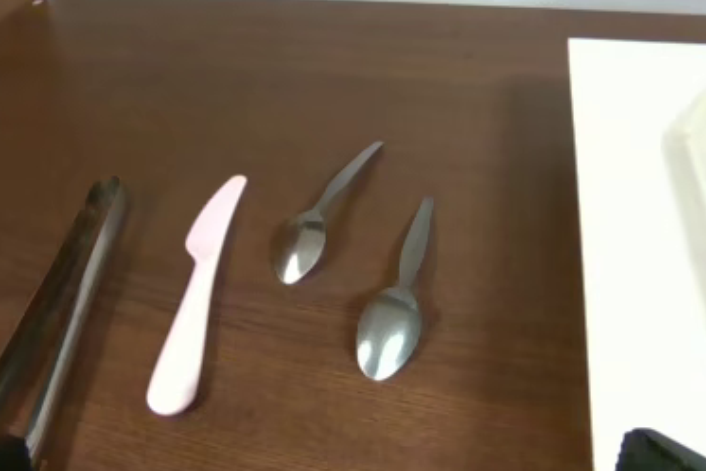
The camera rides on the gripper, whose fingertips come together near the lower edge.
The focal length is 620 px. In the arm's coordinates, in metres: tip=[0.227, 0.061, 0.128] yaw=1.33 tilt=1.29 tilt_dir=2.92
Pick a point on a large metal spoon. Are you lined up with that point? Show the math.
Large metal spoon: pixel (303, 231)
Where the gripper would land, going straight down: below the picture
Offset right in the picture ≈ -0.022 m
Offset up in the picture ≈ 0.202 m
Picture right, in the arm's axes = (cos(yaw), sin(yaw)) = (cos(1.33), sin(1.33)) = (0.238, 0.971)
Picture up, in the arm's axes = (-sin(yaw), cos(yaw)) = (-0.971, 0.238)
Move = offset right · picture right + offset up · picture up = -0.022 · (0.238, 0.971) + 0.202 · (-0.971, 0.238) = (-0.201, 0.027) m
Goal = tip + move = (0.227, 0.061) + (-0.201, 0.027) = (0.026, 0.088) m
Distance to move = √((-0.201)² + 0.027²) = 0.203 m
Lined up (within 0.02 m)? 0.203 ≥ 0.02, so no
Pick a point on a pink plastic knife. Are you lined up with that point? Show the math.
Pink plastic knife: pixel (178, 367)
Where the gripper would land, going straight down: below the picture
Offset right in the picture ≈ -0.076 m
Offset up in the picture ≈ 0.120 m
Picture right, in the arm's axes = (cos(yaw), sin(yaw)) = (cos(1.33), sin(1.33)) = (0.238, 0.971)
Picture up, in the arm's axes = (-sin(yaw), cos(yaw)) = (-0.971, 0.238)
Move = offset right · picture right + offset up · picture up = -0.076 · (0.238, 0.971) + 0.120 · (-0.971, 0.238) = (-0.135, -0.045) m
Goal = tip + move = (0.227, 0.061) + (-0.135, -0.045) = (0.092, 0.016) m
Distance to move = √((-0.135)² + (-0.045)²) = 0.142 m
Lined up (within 0.02 m)? 0.142 ≥ 0.02, so no
